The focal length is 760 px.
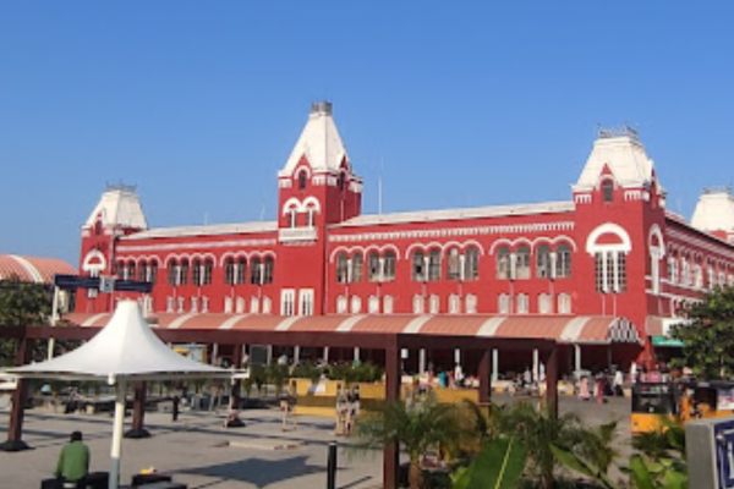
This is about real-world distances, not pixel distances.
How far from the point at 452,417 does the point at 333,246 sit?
4172cm

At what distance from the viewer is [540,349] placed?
19.7m

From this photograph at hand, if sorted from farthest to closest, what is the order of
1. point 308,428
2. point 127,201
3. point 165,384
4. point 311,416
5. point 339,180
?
point 127,201, point 339,180, point 165,384, point 311,416, point 308,428

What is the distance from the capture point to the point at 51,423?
2469cm

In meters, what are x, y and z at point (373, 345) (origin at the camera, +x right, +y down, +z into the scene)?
(0.14, 2.03, 15.23)

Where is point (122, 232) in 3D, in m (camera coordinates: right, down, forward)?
(-21.64, -1.03, 67.19)

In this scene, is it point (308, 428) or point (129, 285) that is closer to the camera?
point (308, 428)

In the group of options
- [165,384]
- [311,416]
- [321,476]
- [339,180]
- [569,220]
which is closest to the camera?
[321,476]

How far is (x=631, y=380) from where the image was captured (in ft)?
137

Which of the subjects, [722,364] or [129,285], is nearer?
[722,364]

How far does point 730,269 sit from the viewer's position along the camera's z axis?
57625mm

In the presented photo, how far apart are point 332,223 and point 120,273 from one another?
21.5m

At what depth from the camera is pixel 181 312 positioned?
61438 mm

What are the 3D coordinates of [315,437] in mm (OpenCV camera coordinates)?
(-1548, 5737, 22562)

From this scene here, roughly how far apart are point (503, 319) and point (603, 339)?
6.65 meters

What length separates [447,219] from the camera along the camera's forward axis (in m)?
50.6

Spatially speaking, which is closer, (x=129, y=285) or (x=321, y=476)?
(x=321, y=476)

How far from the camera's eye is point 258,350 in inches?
1861

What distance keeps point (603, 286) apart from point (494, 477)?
4067 centimetres

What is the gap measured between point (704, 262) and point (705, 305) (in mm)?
17401

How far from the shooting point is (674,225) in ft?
159

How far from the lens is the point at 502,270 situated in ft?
159

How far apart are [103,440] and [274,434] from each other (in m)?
4.91
